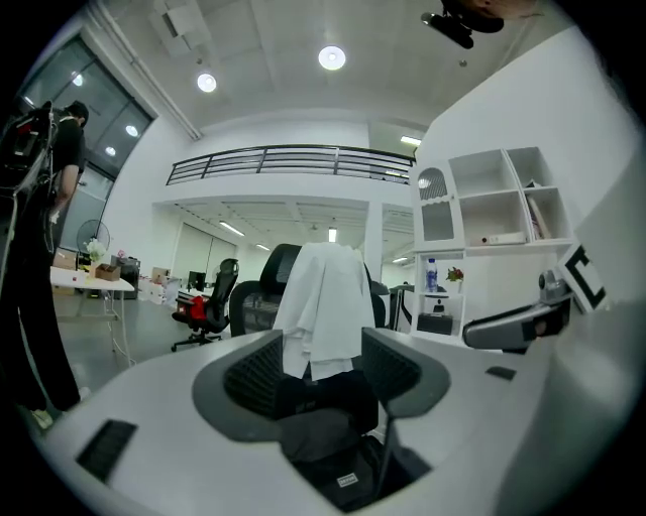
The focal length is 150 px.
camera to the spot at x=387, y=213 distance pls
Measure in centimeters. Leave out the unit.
277
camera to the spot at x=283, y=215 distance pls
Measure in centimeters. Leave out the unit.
346
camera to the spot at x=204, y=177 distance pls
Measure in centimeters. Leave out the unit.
266
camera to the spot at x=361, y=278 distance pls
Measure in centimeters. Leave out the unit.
46
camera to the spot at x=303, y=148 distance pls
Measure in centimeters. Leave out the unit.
268
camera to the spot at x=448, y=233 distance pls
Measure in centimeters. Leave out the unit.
74
